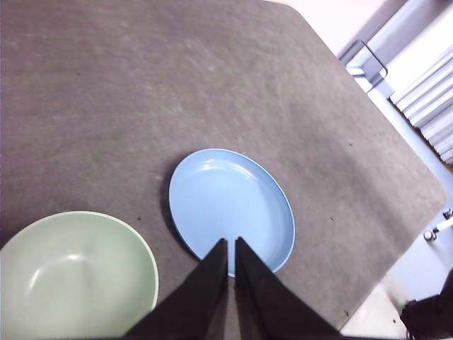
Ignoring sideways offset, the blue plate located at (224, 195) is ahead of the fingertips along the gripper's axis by 331 mm.
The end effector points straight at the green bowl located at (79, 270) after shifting 155 mm left and 139 mm down.
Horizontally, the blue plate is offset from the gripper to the left.
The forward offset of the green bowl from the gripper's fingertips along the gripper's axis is 166 mm.
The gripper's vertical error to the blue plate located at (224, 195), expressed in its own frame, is 132 mm down.
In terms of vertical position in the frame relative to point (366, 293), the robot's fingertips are further up.
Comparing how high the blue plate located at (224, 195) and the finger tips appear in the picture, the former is higher.
